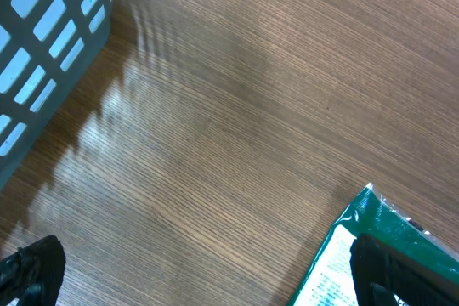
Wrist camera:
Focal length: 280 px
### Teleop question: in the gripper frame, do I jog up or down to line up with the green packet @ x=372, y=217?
Down

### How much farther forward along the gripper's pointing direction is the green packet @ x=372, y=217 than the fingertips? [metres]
Roughly 0.128 m

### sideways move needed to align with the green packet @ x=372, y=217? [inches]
Right 5.9 in

